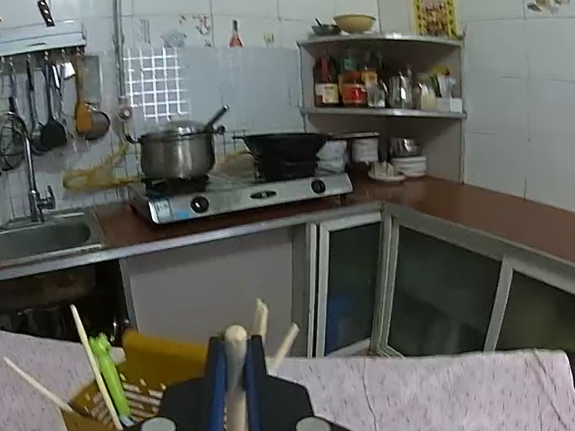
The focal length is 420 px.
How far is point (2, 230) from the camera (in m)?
1.308
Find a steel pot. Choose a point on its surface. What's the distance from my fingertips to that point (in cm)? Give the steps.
Where the fingertips would meet: at (235, 354), depth ≈ 12.9 cm
Steel pot: at (180, 150), depth ≈ 126.6 cm
Ahead = object depth - fingertip depth = 126.6 - 12.9 = 113.7 cm
Right of the fingertips ≈ -16.1 cm
Down from the fingertips ≈ -31.3 cm
Total distance = √(ahead² + right² + down²) = √(113.7² + (-16.1)² + (-31.3)²) = 119.0 cm
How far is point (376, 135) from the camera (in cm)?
193.5
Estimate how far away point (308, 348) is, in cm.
147.8
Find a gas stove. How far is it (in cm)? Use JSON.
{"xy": [161, 203], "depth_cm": 117.2}
